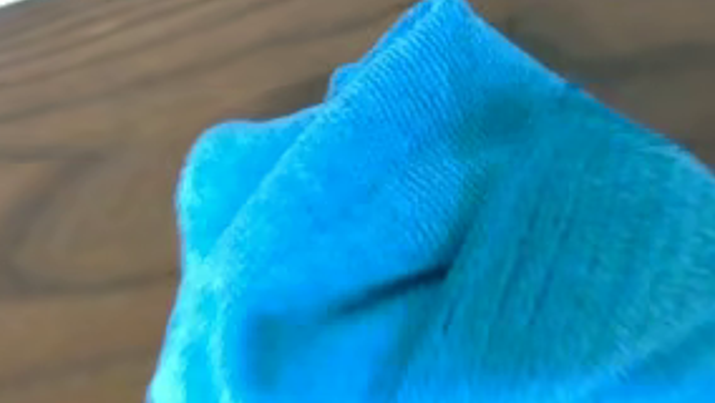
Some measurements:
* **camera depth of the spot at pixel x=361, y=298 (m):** 0.190
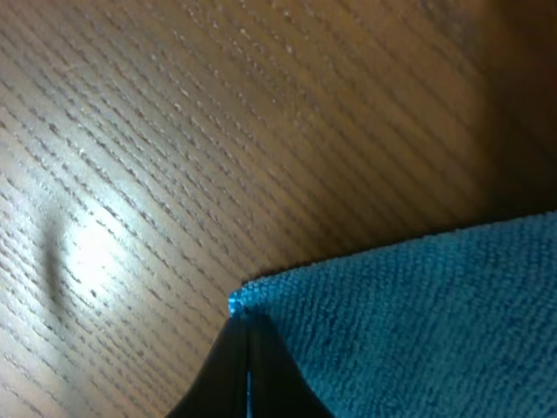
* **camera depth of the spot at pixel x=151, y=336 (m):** 0.105
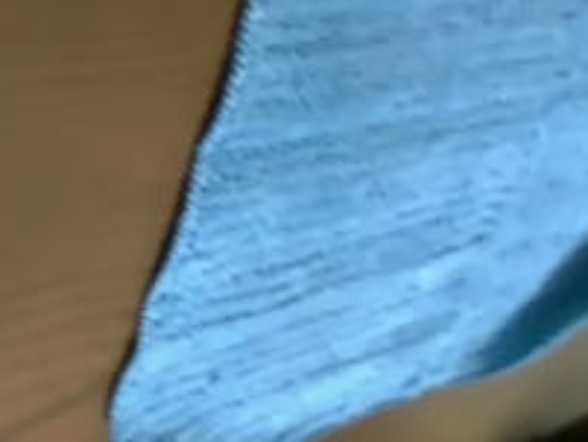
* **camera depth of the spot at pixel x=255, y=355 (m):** 0.305
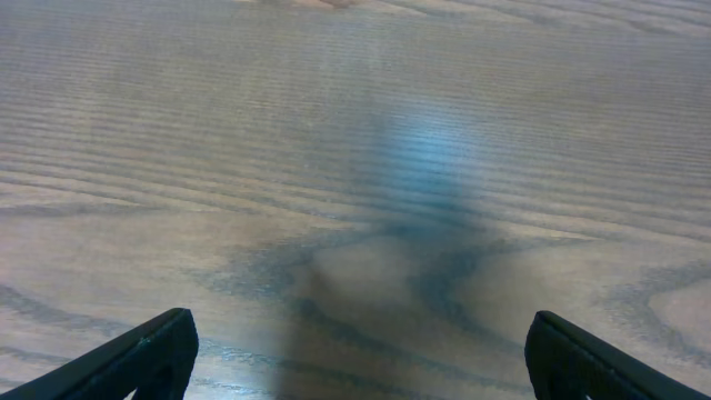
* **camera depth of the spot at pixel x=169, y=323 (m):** 0.084
